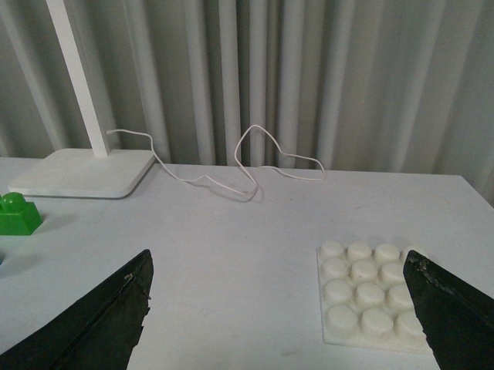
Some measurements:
### How far left or right of the fingertips is the block @ (x=19, y=215)? Roughly is fine.
Left 31 cm

### How far does the hand have to reach forward to get level with the block @ (x=19, y=215)? Roughly is fine.
25 cm

